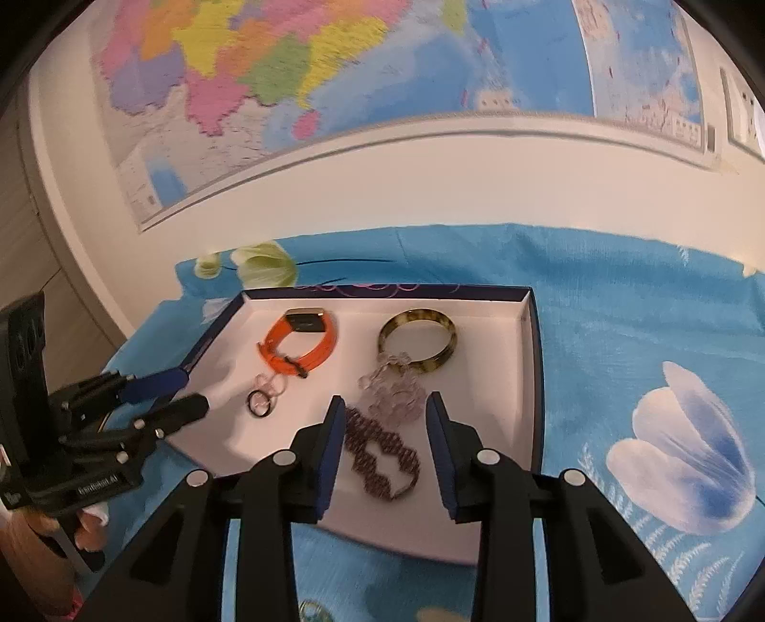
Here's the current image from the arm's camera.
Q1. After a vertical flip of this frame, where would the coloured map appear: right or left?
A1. left

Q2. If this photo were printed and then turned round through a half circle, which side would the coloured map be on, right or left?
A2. right

